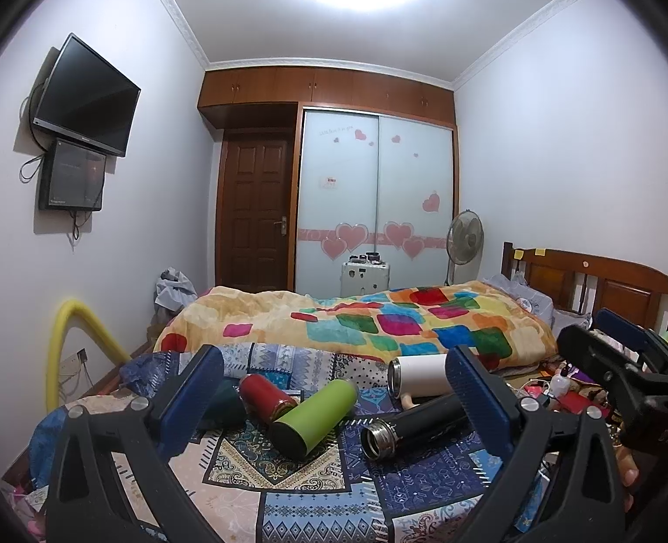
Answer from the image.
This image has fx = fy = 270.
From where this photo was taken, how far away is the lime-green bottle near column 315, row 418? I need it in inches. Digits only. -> 13.1
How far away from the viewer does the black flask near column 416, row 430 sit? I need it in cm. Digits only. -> 30.0
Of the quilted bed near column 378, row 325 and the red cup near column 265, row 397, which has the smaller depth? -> red cup
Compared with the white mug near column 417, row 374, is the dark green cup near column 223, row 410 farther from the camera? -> no
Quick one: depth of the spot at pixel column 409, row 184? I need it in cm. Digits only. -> 228.9
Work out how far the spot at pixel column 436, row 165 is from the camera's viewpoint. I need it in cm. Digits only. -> 227.7
